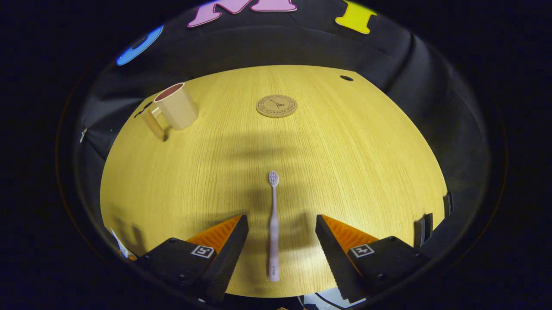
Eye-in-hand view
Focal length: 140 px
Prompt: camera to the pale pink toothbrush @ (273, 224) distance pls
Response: 0.161 m

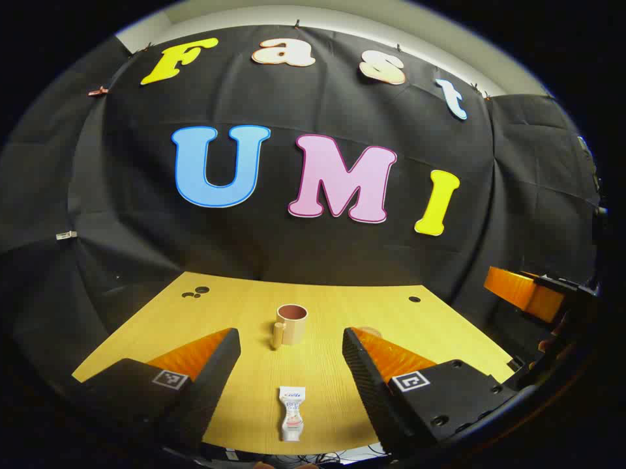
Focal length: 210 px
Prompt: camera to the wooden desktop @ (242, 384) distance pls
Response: 0.301 m

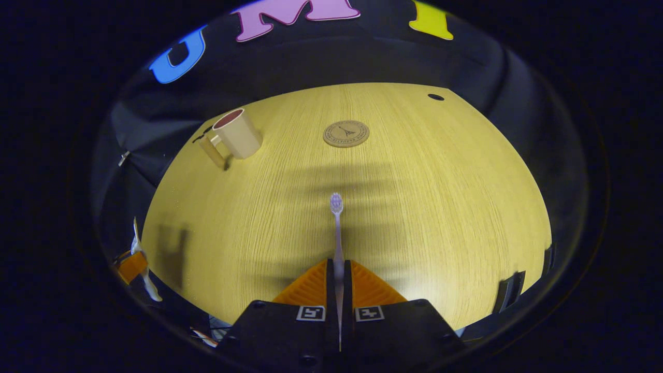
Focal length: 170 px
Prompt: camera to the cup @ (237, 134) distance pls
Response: 0.273 m

